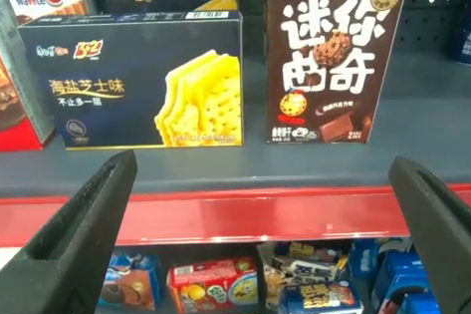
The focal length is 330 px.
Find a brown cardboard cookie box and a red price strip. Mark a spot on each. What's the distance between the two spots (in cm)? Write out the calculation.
Brown cardboard cookie box: pixel (332, 69), depth ≈ 24.9 cm
Red price strip: pixel (247, 214), depth ≈ 25.3 cm
Difference in the image plane ≈ 12.8 cm
Depth difference = 25.3 - 24.9 = 0.4 cm
Total distance = sqrt(difference in the image plane^2 + depth difference^2) = sqrt(12.8^2 + 0.4^2) = 12.8 cm
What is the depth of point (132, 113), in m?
0.270
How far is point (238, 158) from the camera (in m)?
0.278
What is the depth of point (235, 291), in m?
0.547
